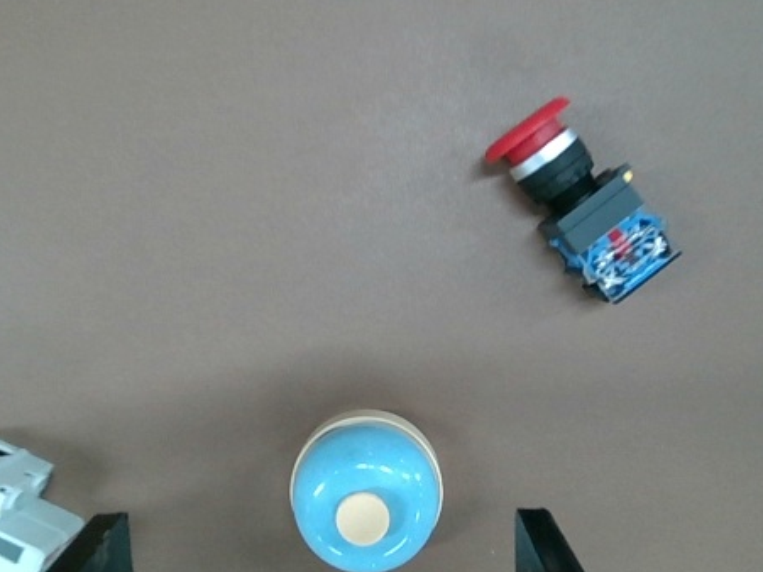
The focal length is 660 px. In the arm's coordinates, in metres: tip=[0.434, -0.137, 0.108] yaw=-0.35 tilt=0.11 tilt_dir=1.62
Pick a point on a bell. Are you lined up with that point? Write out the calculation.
Bell: at (367, 489)
Spot straight below the gripper: (346, 432)
Gap right in the picture ≈ 0.009 m
Gap up in the picture ≈ -0.019 m
Picture right, in the arm's axes = (cos(yaw), sin(yaw)) = (cos(-0.35), sin(-0.35)) = (0.939, -0.343)
Picture up, in the arm's axes = (-sin(yaw), cos(yaw)) = (0.343, 0.939)
Move = gap right × picture right + gap up × picture up = 0.009 × (0.939, -0.343) + (-0.019) × (0.343, 0.939) = (0.002, -0.021) m
New position = tip + move = (0.434, -0.137) + (0.002, -0.021) = (0.436, -0.158) m
Distance to move = √(0.002² + (-0.021)²) = 0.021 m
Lined up (within 0.02 m)? 0.021 ≥ 0.02, so no
